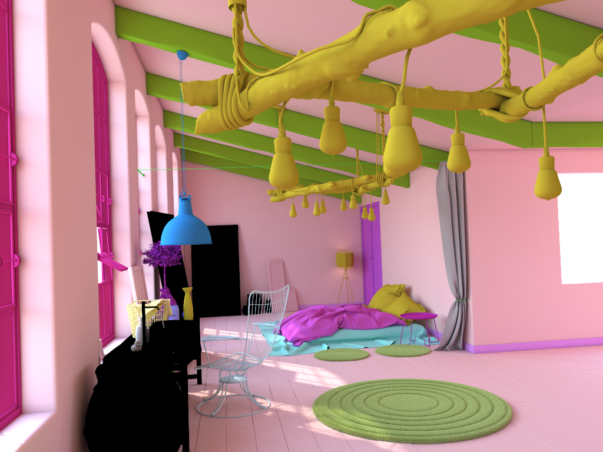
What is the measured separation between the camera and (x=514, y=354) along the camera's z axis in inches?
289

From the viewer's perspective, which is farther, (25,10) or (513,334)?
(513,334)

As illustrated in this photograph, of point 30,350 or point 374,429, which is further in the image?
point 374,429

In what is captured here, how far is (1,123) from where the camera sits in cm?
299

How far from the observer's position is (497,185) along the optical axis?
7593mm

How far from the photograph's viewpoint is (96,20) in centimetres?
445

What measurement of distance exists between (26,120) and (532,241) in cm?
680

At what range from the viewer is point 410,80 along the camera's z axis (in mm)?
5490

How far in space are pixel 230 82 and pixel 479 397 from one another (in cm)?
450

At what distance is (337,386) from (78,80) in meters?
4.17

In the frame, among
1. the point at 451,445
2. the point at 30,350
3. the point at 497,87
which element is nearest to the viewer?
the point at 497,87

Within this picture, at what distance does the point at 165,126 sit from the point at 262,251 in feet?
15.3

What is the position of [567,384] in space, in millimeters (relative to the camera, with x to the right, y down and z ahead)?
(2936, 1682, 5755)

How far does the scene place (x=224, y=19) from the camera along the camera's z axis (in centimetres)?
502

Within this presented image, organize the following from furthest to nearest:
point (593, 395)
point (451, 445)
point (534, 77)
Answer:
point (593, 395) → point (534, 77) → point (451, 445)

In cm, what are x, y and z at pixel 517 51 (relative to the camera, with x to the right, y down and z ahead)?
(181, -151, 436)

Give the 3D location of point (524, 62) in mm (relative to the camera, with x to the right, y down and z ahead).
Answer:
(1934, -1470, 4531)

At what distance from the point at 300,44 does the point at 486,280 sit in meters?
4.38

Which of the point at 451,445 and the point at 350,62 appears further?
the point at 451,445

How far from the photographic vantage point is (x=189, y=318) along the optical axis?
598 centimetres

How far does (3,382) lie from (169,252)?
3.22 meters

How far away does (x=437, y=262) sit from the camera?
868cm

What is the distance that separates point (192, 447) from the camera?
170 inches
